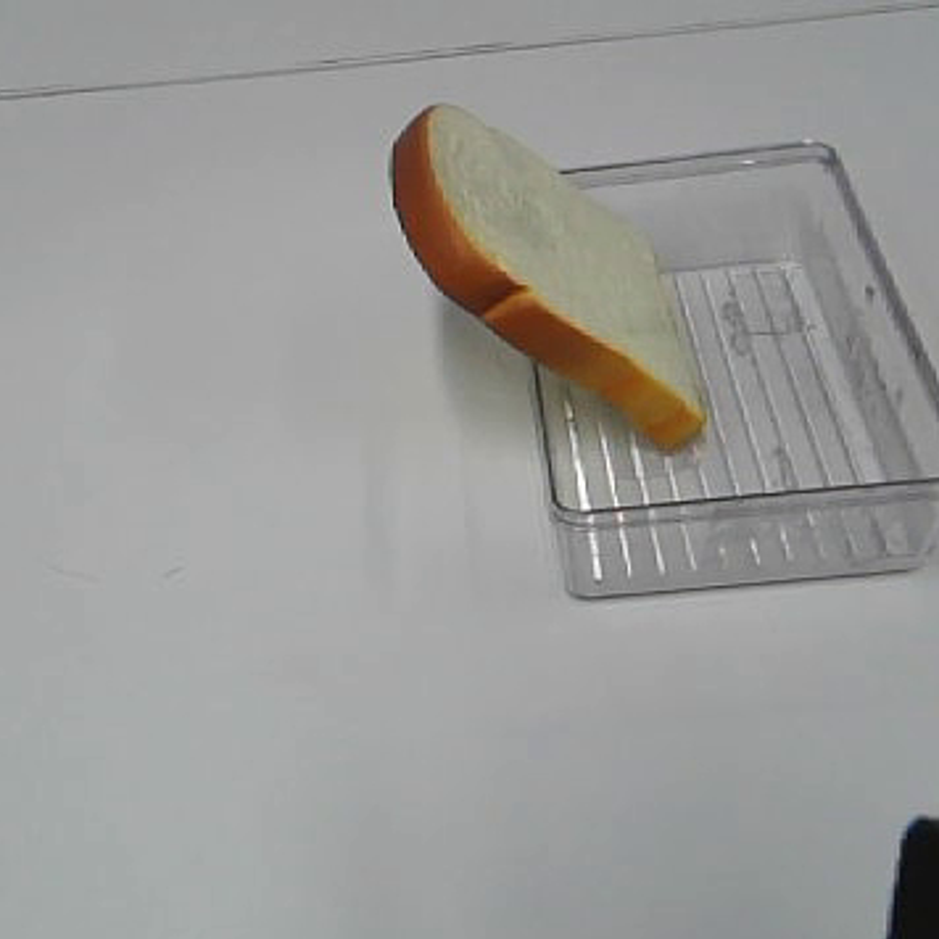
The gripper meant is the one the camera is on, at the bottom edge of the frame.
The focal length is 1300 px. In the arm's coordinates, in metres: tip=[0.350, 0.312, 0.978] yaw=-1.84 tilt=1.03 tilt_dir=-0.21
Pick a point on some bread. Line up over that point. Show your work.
Bread: at (510, 238)
Going straight down, the gripper lands: below the image
Error right in the image: about 0.027 m
Error up in the image: about 0.312 m
Image right, in the arm's axes = (cos(yaw), sin(yaw)) = (cos(-1.84), sin(-1.84)) = (-0.266, -0.964)
Image up, in the arm's axes = (-sin(yaw), cos(yaw)) = (0.964, -0.266)
Move = error right * image right + error up * image up = 0.027 * (-0.266, -0.964) + 0.312 * (0.964, -0.266) = (0.294, -0.109) m
New position = tip + move = (0.350, 0.312) + (0.294, -0.109) = (0.644, 0.203) m
Length of the move = sqrt(0.294^2 + (-0.109)^2) = 0.314 m
Lined up before moving (within 0.02 m)? 0.314 >= 0.02, so no
